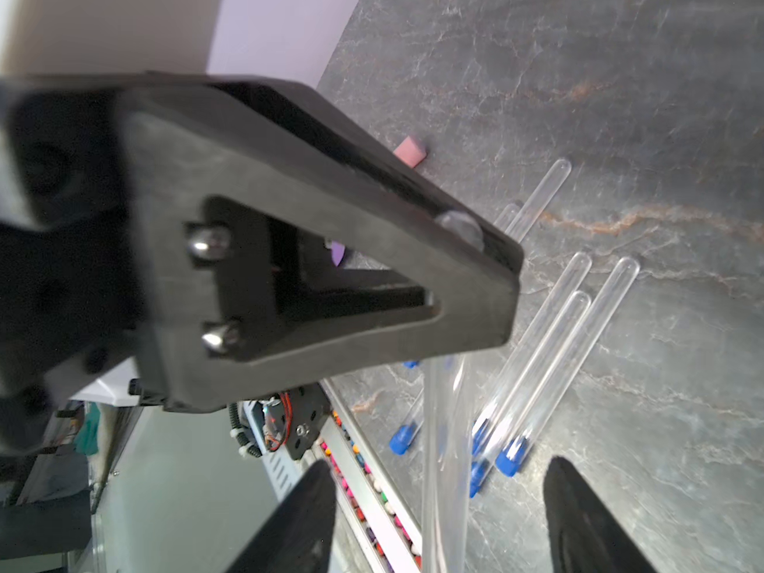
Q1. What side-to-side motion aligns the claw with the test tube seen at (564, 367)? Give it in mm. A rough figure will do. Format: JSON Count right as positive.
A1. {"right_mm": 86}

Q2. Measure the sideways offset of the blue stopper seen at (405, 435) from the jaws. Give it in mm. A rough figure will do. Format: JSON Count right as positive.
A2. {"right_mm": -29}

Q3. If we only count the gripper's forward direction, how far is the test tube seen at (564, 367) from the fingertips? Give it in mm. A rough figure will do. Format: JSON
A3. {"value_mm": 151}

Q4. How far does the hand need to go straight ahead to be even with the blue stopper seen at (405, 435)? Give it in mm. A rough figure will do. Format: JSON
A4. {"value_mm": 171}

